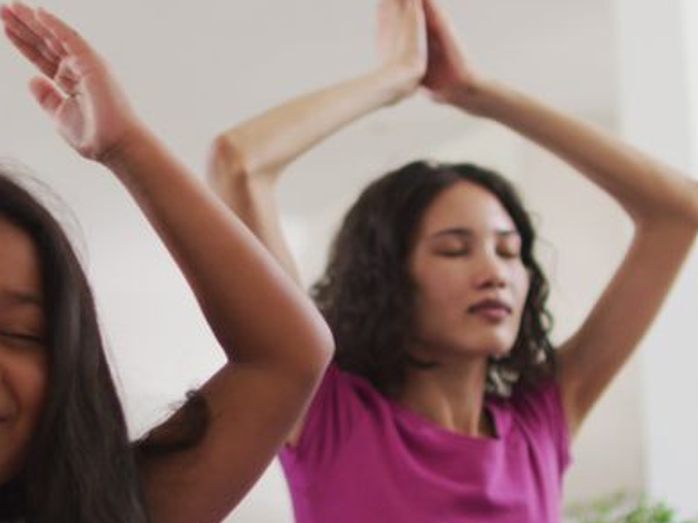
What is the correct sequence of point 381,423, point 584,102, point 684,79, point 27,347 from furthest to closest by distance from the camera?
point 584,102 > point 684,79 > point 381,423 > point 27,347

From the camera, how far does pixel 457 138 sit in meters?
6.48

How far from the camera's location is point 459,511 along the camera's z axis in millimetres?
1392

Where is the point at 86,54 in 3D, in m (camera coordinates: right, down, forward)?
(-0.17, -0.13, 1.04)

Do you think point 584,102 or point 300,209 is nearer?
point 584,102

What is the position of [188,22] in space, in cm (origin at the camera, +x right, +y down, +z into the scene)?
(-50, -75, 511)

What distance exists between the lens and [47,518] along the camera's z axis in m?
0.98

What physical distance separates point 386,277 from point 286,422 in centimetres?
53

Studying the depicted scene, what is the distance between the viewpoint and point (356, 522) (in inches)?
54.4

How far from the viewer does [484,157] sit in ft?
21.4

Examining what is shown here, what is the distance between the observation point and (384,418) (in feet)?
4.77

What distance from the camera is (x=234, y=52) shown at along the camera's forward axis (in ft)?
17.6

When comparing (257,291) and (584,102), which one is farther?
(584,102)

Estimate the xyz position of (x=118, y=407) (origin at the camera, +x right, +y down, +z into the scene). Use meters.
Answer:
(-0.15, 0.09, 1.02)

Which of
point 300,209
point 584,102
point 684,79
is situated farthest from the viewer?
point 300,209

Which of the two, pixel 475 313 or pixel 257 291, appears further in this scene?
pixel 475 313

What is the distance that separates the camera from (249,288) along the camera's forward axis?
1.01 m

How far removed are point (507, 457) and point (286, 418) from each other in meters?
0.48

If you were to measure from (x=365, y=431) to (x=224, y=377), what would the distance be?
409 mm

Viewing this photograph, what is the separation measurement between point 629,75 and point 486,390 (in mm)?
1953

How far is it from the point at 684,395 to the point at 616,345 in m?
1.59

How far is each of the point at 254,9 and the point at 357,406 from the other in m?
3.70

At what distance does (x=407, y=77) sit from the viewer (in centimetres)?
153
